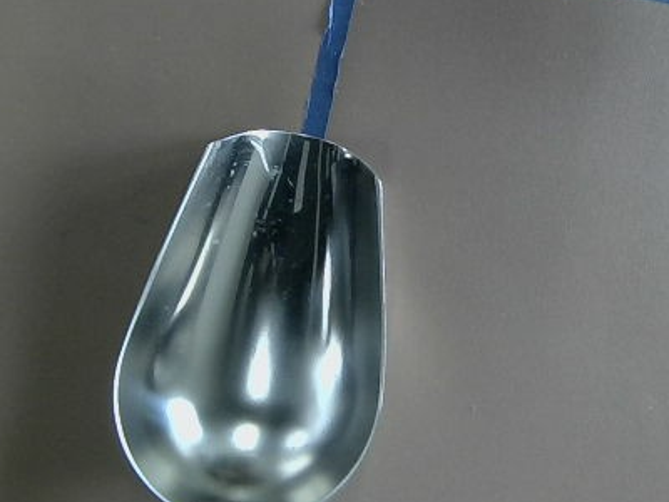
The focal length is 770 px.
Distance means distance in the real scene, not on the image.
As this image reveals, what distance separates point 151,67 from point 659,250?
226mm

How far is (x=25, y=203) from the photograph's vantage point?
32.7cm

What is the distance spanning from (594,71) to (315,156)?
122mm

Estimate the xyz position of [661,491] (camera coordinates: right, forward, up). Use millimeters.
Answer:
(137, 330, -100)

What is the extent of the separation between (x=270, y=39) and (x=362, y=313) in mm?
120

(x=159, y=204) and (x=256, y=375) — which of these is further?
(x=159, y=204)

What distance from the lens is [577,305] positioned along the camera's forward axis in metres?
0.325

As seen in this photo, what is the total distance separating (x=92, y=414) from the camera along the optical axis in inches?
13.13

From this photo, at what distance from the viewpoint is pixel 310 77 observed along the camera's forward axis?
0.319 metres

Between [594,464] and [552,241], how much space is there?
95mm

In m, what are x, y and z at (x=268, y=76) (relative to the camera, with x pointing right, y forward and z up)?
(-0.028, 0.320, 0.073)

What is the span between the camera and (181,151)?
0.324 meters

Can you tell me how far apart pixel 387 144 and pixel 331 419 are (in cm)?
11.3

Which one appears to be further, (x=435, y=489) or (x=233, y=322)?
(x=435, y=489)

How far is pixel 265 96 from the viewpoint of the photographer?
320 mm

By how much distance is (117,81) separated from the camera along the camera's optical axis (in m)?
0.322

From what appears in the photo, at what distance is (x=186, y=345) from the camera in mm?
301

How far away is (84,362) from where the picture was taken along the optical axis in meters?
0.332

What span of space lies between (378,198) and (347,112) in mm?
39

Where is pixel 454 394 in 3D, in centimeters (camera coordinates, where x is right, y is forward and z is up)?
(5.0, 32.9, -6.0)
